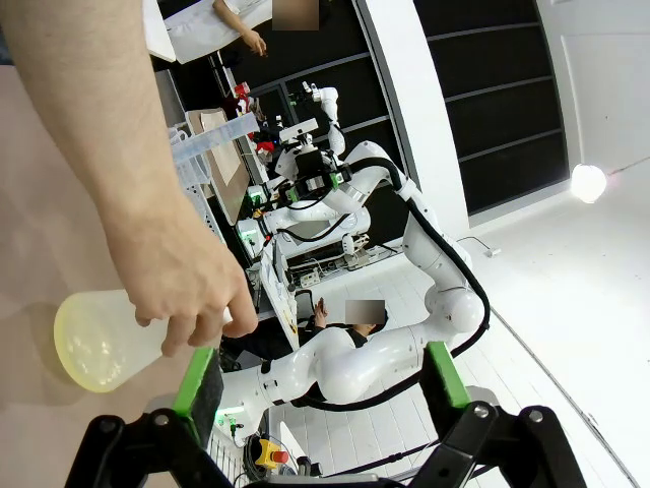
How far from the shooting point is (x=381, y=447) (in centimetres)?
266.5

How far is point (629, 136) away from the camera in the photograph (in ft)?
11.083

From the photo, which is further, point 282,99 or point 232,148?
point 282,99

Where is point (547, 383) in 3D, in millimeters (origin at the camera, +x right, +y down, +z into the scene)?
(1884, 1105, 2536)

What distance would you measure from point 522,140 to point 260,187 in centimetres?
407.4

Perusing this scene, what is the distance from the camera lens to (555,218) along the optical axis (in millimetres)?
4509

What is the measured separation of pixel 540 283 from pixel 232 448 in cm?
382.6

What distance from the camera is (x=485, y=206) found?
200.78 inches

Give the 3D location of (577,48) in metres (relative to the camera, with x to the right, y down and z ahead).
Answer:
(3.447, -2.739, 3.565)

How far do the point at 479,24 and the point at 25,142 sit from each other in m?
5.171

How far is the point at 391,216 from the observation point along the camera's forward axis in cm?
504.2

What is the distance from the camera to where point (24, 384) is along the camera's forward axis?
227 millimetres

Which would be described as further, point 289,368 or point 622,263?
point 622,263

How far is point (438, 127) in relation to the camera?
13.776 ft

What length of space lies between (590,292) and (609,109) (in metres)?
2.537

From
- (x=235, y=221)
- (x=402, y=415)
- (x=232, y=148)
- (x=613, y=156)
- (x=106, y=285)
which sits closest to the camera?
(x=106, y=285)

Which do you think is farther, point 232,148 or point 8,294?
point 232,148

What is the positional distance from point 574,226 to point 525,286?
1.454 metres

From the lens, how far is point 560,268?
142.92 inches

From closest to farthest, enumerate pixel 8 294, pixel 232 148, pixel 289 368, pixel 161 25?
pixel 8 294 < pixel 289 368 < pixel 161 25 < pixel 232 148

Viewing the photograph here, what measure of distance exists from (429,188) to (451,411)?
4692 millimetres

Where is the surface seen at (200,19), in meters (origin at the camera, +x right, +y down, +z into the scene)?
(-0.584, -1.111, 1.461)

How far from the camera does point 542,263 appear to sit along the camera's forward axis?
12.581 ft
